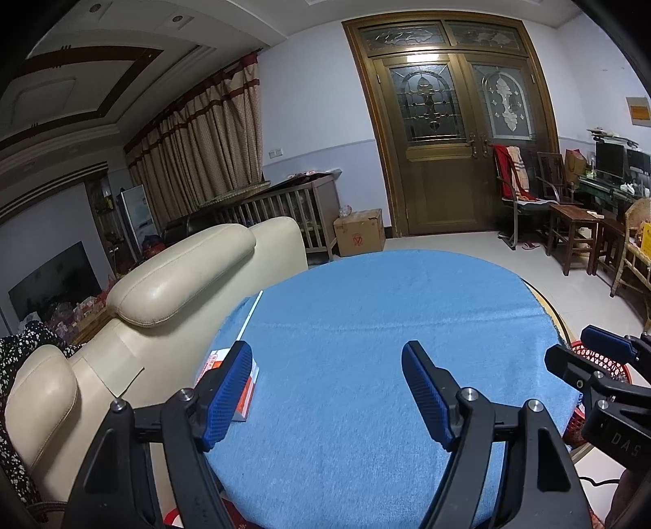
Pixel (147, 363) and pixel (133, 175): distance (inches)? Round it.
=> 177
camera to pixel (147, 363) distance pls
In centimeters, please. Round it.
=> 45
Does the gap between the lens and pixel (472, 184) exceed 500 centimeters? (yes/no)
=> No
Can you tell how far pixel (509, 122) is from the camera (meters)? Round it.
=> 1.80
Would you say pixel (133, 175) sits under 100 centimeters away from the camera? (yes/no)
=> No
